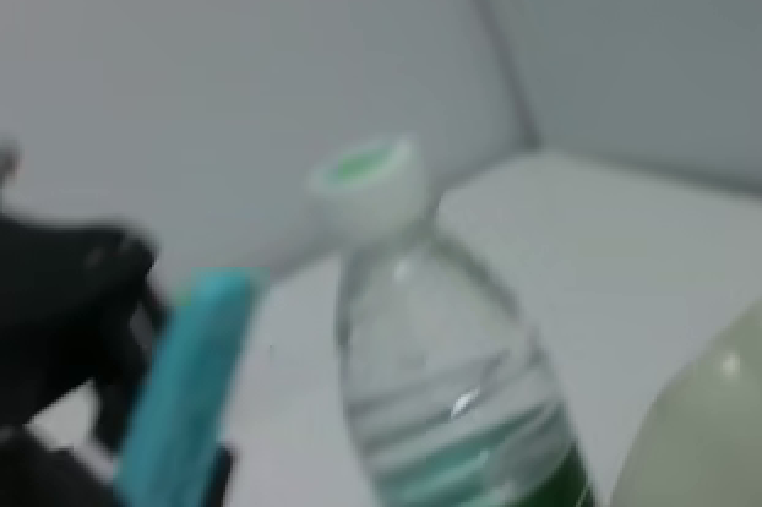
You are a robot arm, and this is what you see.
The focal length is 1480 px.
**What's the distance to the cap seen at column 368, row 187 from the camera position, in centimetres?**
38.1 centimetres from the camera.

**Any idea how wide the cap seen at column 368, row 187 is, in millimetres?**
That'd be about 30 millimetres.

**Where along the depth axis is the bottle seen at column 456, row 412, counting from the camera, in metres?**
Its depth is about 0.395 metres.

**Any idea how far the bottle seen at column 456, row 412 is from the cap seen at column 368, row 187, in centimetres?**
Estimated: 6.6 centimetres.

